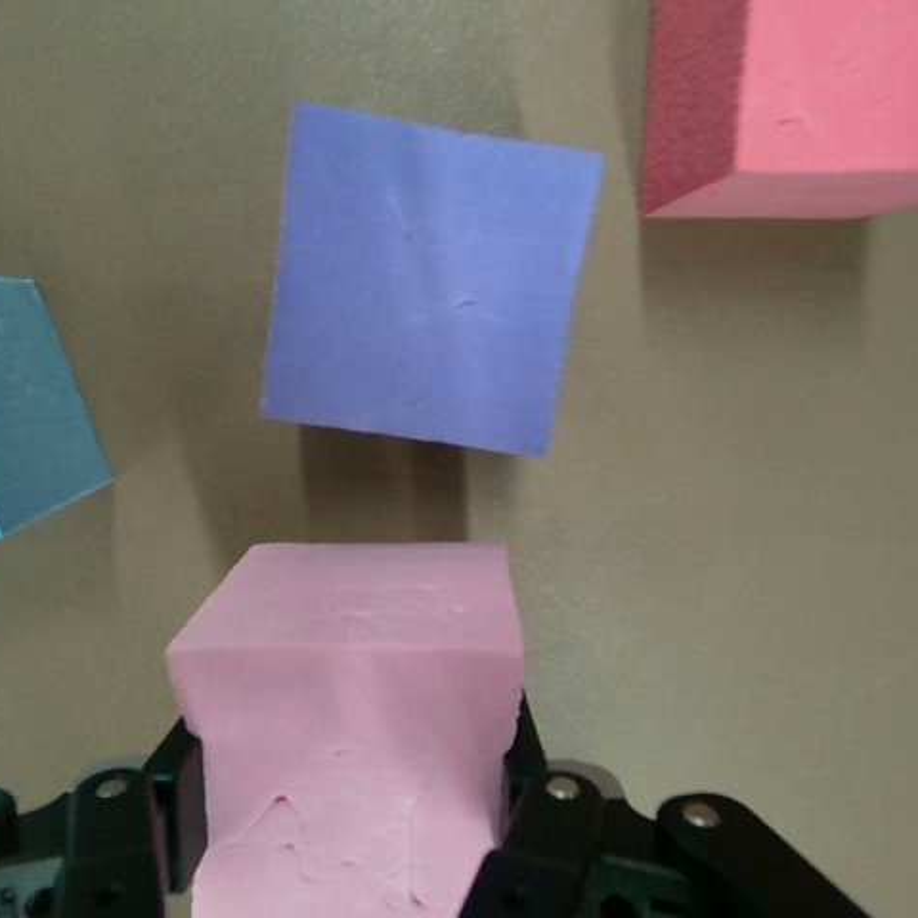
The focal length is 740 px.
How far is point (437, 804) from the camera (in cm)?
13.0
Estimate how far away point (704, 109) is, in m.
0.16
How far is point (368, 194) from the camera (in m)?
0.14
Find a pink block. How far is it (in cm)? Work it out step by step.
Position in the image: (349, 679)
Edge pixels: (190, 730), (513, 730)
Size in the image = 513 - 190 = 323 px
True size: about 5.8 cm
Depth = focal length * true size / size in the image = 740 * 5.8 / 323 = 13.3 cm
